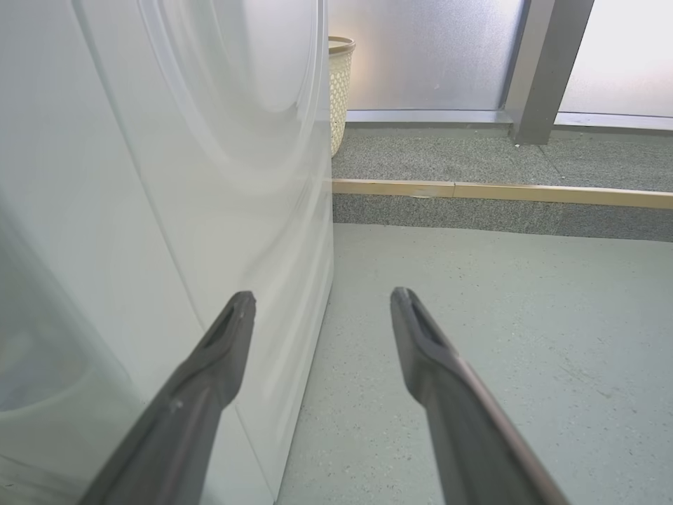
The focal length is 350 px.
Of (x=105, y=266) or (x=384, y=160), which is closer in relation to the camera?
(x=105, y=266)

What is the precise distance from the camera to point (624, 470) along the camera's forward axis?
1.477ft

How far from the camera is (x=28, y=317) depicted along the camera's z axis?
0.369 feet

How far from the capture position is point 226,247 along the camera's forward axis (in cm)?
22.3

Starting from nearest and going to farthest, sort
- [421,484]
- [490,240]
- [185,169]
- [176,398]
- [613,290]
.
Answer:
[176,398], [185,169], [421,484], [613,290], [490,240]

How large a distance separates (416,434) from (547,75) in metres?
0.884

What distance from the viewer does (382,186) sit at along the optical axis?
840 mm

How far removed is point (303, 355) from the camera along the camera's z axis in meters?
0.512

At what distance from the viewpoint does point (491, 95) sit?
3.336ft

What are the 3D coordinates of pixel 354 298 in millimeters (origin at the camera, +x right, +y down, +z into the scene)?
(34, 93, 704)

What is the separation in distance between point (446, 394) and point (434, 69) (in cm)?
109.8

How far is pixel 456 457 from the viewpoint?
6.5 centimetres

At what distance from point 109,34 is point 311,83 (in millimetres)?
306

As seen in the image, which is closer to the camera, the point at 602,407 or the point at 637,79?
the point at 602,407

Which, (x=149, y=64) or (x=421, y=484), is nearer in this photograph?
(x=149, y=64)

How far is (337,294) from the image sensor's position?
0.714m

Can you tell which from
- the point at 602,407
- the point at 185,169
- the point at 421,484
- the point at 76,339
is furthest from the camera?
the point at 602,407

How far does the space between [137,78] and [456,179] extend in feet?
2.631

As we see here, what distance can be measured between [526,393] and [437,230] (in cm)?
44.2

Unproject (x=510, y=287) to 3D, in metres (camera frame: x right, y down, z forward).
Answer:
(0.355, 0.073, 0.723)

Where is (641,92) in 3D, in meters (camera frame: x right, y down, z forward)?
(0.843, -0.443, 0.946)

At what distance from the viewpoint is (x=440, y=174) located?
0.854 metres

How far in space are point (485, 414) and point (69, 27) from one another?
0.498 feet
